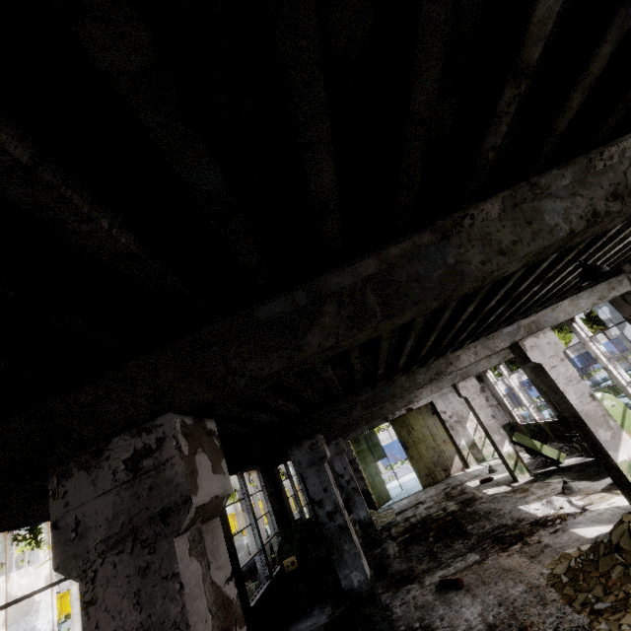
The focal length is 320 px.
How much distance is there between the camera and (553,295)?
759cm

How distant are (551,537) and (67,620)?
158 feet

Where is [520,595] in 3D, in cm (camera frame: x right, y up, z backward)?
(366, -500, -564)

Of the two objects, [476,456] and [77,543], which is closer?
[77,543]

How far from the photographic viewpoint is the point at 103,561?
1674mm

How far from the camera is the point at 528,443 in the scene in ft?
38.2

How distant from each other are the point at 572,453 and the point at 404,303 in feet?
47.2

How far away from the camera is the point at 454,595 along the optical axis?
6543 mm

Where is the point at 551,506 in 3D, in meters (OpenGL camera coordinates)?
(6.21, -5.02, -8.30)

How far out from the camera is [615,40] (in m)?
1.57

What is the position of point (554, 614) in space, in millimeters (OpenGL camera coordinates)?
(3685, -4613, -4863)

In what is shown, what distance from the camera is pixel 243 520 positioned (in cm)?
3566

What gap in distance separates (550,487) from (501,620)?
19.9 feet

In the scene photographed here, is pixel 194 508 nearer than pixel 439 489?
Yes

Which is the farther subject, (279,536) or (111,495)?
(279,536)

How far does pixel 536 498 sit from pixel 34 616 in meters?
32.5

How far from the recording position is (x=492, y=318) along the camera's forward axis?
685 centimetres

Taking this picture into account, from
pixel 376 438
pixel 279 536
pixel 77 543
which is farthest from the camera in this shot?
pixel 376 438

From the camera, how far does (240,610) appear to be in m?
1.93

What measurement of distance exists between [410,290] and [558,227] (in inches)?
41.7

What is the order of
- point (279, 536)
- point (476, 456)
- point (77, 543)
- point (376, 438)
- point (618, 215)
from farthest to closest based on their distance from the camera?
point (376, 438) → point (476, 456) → point (279, 536) → point (618, 215) → point (77, 543)

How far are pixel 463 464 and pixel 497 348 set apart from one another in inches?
511

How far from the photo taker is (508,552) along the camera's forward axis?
7184mm
